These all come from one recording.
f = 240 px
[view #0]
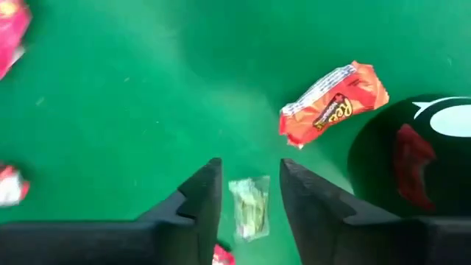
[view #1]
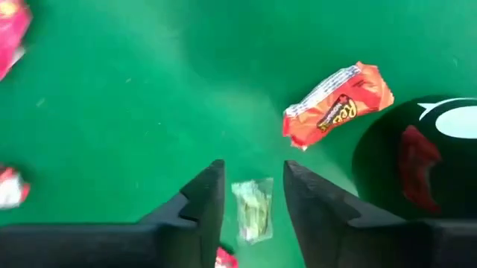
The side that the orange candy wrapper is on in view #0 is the right.
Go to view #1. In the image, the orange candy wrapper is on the right.
